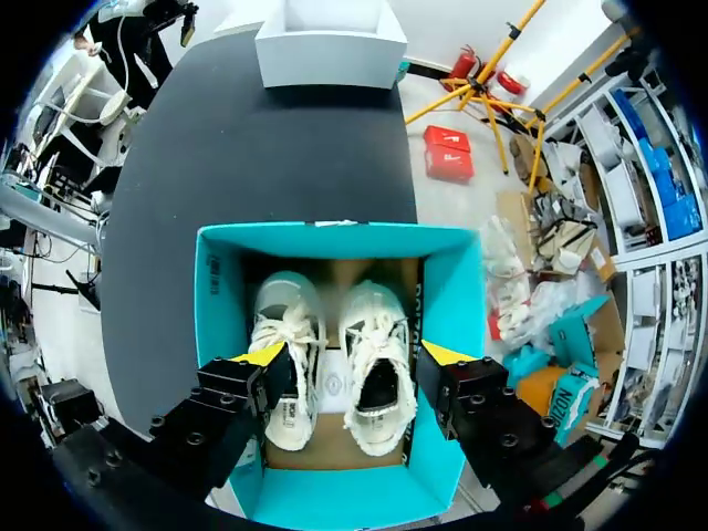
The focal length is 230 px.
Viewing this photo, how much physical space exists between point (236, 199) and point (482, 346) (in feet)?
1.357

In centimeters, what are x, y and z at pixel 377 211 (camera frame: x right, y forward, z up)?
(3.7, 37.7, 8.4)

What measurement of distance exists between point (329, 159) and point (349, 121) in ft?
0.342

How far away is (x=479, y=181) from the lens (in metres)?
1.318

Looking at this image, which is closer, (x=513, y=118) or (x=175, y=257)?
(x=175, y=257)

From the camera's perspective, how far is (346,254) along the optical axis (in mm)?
322

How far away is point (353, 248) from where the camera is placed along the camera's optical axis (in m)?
0.289

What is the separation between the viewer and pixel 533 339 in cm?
100.6

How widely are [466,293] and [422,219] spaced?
1.054 meters

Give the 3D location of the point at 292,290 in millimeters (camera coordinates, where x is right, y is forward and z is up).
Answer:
(-79, 286, -35)

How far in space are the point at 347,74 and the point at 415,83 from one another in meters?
1.523

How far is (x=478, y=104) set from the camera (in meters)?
1.468

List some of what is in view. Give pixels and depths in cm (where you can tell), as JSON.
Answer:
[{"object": "black table", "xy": [278, 155], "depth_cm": 37.0}, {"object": "open teal shoebox", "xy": [448, 278], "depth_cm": 27.6}, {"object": "white box", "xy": [329, 53]}]

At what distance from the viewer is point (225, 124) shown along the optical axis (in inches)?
14.39

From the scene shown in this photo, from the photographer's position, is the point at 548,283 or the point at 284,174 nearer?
the point at 284,174

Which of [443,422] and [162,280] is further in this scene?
[162,280]

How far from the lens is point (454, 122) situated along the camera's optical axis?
1377 mm

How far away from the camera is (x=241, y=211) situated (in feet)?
1.144
